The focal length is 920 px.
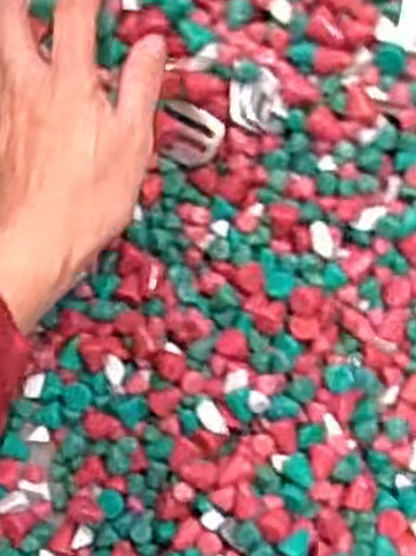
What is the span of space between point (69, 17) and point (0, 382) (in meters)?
0.182

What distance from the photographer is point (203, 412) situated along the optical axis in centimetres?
44.7

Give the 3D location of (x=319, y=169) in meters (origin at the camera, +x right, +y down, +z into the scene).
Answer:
(0.053, -0.051, 0.464)

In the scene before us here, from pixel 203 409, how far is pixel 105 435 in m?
0.051

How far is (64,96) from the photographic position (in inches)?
16.58

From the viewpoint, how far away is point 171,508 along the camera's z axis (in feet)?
1.432

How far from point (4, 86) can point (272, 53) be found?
5.01 inches

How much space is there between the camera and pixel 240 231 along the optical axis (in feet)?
1.543

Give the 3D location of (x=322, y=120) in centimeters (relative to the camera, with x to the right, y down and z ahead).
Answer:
(5.3, -7.2, 45.4)

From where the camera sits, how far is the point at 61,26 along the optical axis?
436 millimetres

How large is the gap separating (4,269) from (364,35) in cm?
20.0

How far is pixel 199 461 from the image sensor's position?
433mm

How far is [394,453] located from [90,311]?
0.167 metres

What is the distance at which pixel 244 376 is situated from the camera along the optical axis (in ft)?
1.464

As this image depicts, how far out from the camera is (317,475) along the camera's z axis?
43.6cm

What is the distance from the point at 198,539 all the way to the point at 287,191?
0.175 meters

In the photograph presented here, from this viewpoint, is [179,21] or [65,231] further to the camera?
[179,21]

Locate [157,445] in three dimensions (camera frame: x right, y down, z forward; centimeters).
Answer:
(-2.5, 8.3, 45.2)

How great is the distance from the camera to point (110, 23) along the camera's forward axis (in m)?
0.459
